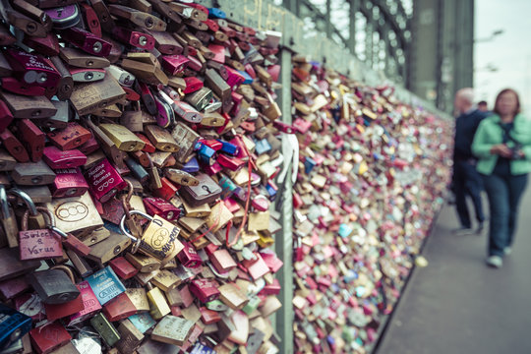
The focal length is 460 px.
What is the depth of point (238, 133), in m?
0.65
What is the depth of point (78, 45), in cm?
48.4
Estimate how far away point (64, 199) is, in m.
0.48
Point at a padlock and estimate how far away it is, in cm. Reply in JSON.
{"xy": [156, 237], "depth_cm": 52.8}
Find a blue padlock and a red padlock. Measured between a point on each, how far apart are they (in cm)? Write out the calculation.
Blue padlock: pixel (105, 285), depth ≈ 50.6 cm
Red padlock: pixel (38, 242), depth ≈ 45.5 cm
Gap in the image plane ≈ 7.3 cm
Depth gap = 50.6 - 45.5 = 5.1 cm
Total distance = √(gap in the image plane² + depth gap²) = √(7.3² + 5.1²) = 8.9 cm
